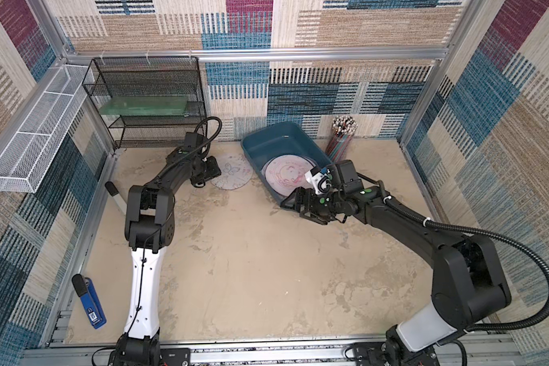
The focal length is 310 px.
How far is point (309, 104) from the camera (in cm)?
114.9
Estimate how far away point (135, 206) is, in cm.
65.2
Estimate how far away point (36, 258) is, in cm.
82.8
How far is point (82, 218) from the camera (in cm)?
106.6
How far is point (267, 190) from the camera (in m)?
1.08
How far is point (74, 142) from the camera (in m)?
1.02
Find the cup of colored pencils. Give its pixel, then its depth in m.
(344, 126), 1.029 m
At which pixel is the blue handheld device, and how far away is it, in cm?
(84, 285), 83.7 cm
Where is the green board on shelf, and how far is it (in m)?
(119, 106), 0.997 m
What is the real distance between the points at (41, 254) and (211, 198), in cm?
51.3
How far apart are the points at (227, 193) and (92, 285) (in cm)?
49.4
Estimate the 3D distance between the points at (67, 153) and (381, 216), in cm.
93.3
